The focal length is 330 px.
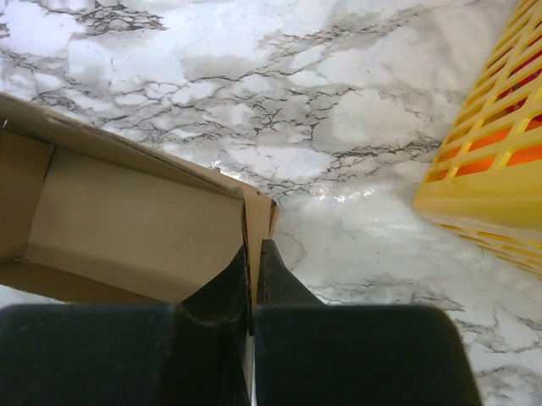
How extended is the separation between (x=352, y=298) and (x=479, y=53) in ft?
0.678

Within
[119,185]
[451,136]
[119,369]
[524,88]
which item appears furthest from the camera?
[119,185]

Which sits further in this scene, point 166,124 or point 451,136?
point 166,124

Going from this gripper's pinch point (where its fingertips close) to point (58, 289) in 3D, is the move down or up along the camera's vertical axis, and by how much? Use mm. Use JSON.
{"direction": "down", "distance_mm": 39}

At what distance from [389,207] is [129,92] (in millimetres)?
215

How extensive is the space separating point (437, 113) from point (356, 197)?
0.288ft

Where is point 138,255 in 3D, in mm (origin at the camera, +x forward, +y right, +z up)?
(244, -99, -38)

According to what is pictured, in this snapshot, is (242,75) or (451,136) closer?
(451,136)

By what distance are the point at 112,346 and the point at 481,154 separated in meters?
0.168

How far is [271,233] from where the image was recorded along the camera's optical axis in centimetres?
24.2

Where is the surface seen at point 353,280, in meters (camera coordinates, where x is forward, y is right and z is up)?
(0.245, 0.059, -0.056)

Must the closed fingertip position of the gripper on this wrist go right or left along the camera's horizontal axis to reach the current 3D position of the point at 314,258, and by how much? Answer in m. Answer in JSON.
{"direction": "right", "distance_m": 0.037}

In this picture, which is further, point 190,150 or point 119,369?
point 190,150

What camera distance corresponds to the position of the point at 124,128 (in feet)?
0.827

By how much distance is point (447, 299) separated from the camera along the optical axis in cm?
24.3

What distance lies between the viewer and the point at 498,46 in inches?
9.33

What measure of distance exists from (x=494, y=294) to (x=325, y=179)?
0.493 feet

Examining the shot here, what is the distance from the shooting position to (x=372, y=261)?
24.5 cm

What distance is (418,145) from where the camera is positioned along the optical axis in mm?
246

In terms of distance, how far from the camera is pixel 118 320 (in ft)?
0.110

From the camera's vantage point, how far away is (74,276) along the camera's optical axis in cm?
24.4

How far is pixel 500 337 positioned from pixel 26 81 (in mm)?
406

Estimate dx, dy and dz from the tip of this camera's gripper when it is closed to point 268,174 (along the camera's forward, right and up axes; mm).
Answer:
(99, 2, 42)

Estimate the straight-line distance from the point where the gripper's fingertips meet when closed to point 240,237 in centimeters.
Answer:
9.3

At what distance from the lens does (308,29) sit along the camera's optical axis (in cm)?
25.1

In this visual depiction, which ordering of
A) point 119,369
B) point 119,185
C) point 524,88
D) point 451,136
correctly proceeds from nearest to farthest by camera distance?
1. point 119,369
2. point 524,88
3. point 451,136
4. point 119,185

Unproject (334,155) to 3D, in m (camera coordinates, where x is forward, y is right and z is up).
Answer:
(0.248, 0.046, 0.037)
